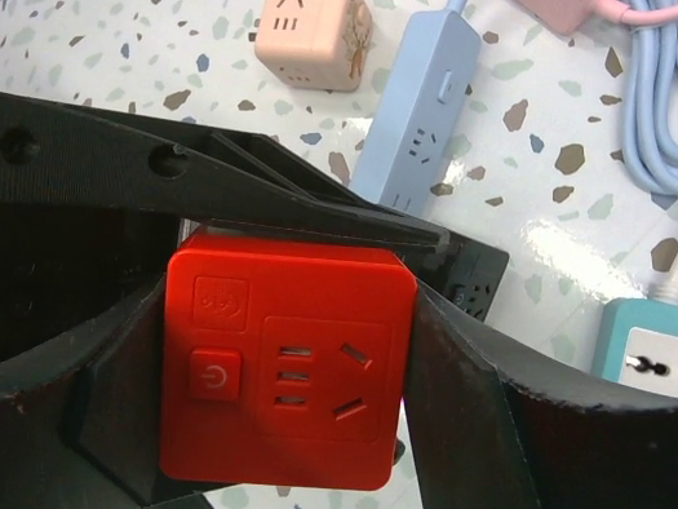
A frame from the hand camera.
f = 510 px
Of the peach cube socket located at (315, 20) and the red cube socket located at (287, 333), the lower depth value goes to the red cube socket.
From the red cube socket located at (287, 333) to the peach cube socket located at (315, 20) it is 244 mm.
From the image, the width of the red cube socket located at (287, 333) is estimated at 56 mm.
